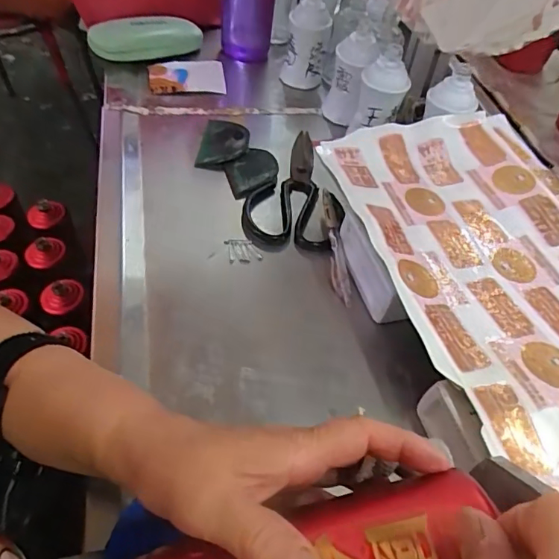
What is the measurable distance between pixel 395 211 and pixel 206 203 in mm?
193

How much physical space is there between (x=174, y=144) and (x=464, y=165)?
0.325m

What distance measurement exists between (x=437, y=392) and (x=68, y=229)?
1.114 meters

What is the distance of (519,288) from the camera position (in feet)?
1.363

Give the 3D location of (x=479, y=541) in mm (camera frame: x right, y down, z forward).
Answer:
(73, 95, 178)

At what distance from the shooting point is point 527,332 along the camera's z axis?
1.261 feet

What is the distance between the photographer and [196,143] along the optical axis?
0.576 m

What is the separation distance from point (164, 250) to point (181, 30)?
37.1cm

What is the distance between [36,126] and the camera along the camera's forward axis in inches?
63.14

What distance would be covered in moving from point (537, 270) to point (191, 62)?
1.645ft

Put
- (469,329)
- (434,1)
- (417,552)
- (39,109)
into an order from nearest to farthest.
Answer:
(417,552)
(469,329)
(434,1)
(39,109)

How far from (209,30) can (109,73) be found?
167 mm

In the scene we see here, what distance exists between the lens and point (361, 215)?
428 mm

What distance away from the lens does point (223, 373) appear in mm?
391

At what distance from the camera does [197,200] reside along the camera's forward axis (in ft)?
1.692

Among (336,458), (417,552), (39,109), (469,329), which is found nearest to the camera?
(417,552)

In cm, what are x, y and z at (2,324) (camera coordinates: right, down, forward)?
(-18.7, 3.0, 33.0)

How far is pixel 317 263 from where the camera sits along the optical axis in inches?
18.74

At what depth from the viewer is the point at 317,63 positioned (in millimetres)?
653

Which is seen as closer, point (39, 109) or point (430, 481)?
point (430, 481)

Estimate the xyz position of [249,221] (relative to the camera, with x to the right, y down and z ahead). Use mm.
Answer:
(-31, -59, 499)

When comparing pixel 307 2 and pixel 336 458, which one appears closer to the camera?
pixel 336 458

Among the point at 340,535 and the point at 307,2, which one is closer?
the point at 340,535
